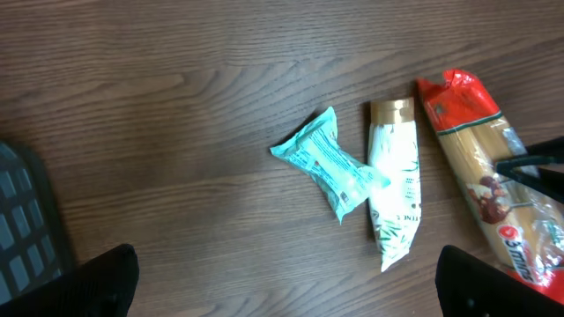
In the left-right direction, the teal packet @ (345, 179) is displaced from the claw by 7.2 centimetres to the right.
Ignoring sideways offset, the teal packet @ (345, 179) is ahead of the fingertips along the gripper's pointing direction by 21.5 centimetres.
